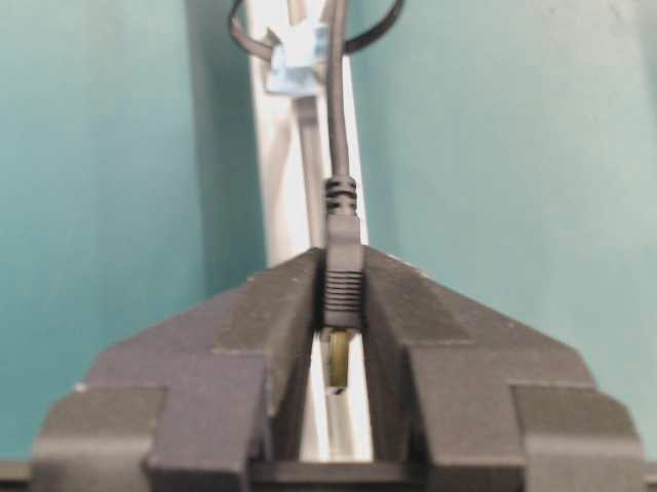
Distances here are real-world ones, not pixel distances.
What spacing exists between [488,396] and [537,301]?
0.162 metres

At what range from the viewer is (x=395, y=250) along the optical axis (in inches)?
8.80

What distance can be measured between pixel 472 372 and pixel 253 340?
1.13 inches

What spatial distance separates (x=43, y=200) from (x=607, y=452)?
0.654 ft

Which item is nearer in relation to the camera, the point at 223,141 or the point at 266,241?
the point at 266,241

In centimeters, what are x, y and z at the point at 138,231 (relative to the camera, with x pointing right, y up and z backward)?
(-6.0, 0.4, -21.9)

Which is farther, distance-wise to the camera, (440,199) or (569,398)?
(440,199)

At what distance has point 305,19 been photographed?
20.2 centimetres

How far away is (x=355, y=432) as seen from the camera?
190 millimetres

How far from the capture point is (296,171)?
7.88 inches

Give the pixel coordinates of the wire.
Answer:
(338, 114)

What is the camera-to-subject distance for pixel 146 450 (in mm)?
65

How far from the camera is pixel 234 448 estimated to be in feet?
0.215

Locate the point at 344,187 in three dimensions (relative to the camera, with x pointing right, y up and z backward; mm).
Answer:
(6, 13, -156)

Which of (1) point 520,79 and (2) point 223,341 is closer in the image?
(2) point 223,341

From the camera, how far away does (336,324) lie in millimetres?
141

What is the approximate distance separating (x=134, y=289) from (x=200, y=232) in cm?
2.9

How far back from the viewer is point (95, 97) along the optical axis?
22.4 cm
